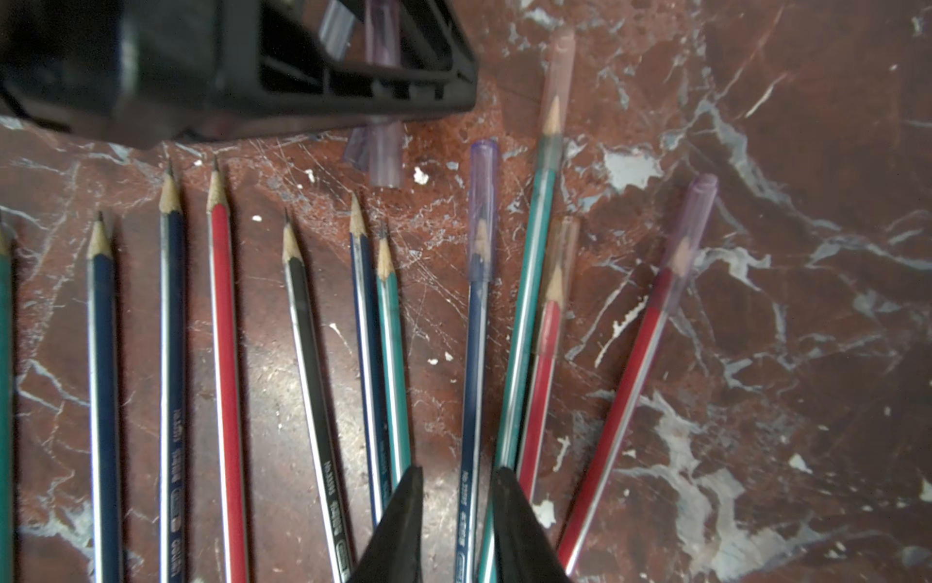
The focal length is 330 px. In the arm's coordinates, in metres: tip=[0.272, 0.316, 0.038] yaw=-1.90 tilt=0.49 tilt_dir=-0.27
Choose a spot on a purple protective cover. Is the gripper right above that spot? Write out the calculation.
Purple protective cover: pixel (483, 201)
Where the gripper would land: (460, 441)
Error right in the picture ~ 0.008 m
Error up in the picture ~ 0.082 m
Picture right, in the arm's axes = (cos(yaw), sin(yaw)) = (cos(-1.90), sin(-1.90)) = (-0.323, -0.946)
Picture up, in the arm's axes = (-sin(yaw), cos(yaw)) = (0.946, -0.323)
Move = error right * picture right + error up * picture up = 0.008 * (-0.323, -0.946) + 0.082 * (0.946, -0.323) = (0.075, -0.034) m
Target = tip + move = (0.272, 0.316) + (0.075, -0.034) = (0.347, 0.282) m
Distance to move = sqrt(0.075**2 + (-0.034)**2) = 0.082 m
Lined up (within 0.02 m)? 0.082 >= 0.02, so no
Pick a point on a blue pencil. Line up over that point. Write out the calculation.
Blue pencil: pixel (474, 379)
Where the gripper would land: (460, 441)
Error right in the picture ~ 0.005 m
Error up in the picture ~ 0.022 m
Picture right, in the arm's axes = (cos(yaw), sin(yaw)) = (cos(-1.90), sin(-1.90)) = (-0.323, -0.946)
Picture up, in the arm's axes = (-sin(yaw), cos(yaw)) = (0.946, -0.323)
Move = error right * picture right + error up * picture up = 0.005 * (-0.323, -0.946) + 0.022 * (0.946, -0.323) = (0.019, -0.012) m
Target = tip + move = (0.272, 0.316) + (0.019, -0.012) = (0.291, 0.304) m
Distance to move = sqrt(0.019**2 + (-0.012)**2) = 0.022 m
Lined up already (within 0.02 m)? 0.022 >= 0.02, so no
